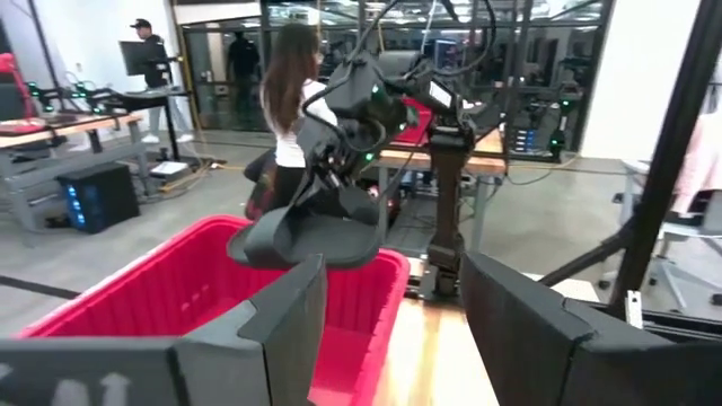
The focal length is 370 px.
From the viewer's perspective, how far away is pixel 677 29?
4175mm

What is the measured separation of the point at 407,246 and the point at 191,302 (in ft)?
6.053

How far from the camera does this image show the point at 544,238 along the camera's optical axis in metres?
3.084

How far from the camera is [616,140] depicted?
15.672 feet

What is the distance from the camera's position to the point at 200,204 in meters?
3.586

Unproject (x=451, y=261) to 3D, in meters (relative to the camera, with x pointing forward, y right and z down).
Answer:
(0.819, 0.198, 0.122)

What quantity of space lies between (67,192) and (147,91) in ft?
4.744

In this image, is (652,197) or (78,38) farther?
(78,38)

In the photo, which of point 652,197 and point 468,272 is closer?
point 468,272

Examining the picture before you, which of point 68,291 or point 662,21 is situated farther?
point 662,21

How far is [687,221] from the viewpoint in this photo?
201.9 cm

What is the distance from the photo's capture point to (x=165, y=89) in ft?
13.068

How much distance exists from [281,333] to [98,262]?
10.532 feet

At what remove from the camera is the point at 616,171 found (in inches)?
188.21

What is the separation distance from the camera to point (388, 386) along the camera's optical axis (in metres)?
0.662

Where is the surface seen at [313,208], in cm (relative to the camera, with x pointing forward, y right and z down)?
(53.7, -7.4, 0.2)

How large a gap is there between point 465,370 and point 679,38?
5.432 m
